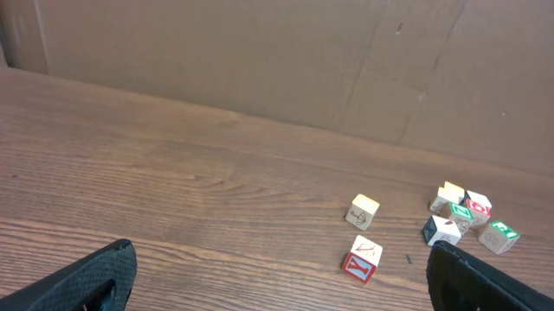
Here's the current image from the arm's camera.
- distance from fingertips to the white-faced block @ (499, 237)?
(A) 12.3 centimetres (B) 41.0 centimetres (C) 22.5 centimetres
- B
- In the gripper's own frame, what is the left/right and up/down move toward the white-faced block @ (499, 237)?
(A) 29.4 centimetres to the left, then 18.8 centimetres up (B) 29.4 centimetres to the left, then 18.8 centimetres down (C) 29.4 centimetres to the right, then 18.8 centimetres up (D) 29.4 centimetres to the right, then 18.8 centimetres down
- D
